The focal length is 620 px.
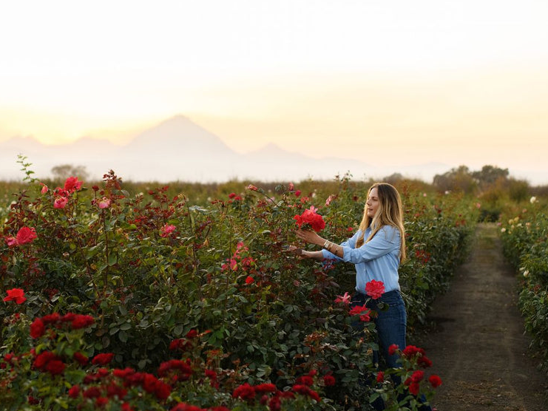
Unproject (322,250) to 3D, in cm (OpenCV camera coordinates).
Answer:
(31, 29, 406)

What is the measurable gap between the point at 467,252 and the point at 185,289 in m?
10.0

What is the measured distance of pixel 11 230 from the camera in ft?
12.5

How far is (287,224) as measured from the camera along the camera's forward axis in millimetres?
4243

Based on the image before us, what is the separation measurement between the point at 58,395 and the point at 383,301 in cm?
223

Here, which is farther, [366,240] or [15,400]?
[366,240]

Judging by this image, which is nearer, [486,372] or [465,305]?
[486,372]

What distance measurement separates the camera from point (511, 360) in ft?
20.8

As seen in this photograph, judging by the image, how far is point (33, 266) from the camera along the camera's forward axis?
359 centimetres

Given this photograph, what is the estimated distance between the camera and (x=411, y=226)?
6.57 meters

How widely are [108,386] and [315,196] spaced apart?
17.5ft

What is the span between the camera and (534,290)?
246 inches

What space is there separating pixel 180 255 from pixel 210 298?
39 centimetres

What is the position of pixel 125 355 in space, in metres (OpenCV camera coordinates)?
(-0.83, 0.84, 3.43)

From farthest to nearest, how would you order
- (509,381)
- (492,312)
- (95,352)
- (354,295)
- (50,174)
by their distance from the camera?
(50,174), (492,312), (509,381), (354,295), (95,352)

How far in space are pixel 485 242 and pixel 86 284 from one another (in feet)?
44.1

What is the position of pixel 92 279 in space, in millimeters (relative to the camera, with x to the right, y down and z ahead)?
(-1039, 426, 3531)

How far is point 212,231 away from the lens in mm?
4581

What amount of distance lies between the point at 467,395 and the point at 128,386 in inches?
154

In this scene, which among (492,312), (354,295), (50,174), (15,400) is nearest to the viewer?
(15,400)

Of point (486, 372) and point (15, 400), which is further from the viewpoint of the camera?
point (486, 372)

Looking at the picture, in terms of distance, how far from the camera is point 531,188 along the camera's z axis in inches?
1042

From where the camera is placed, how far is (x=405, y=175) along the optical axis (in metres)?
23.1
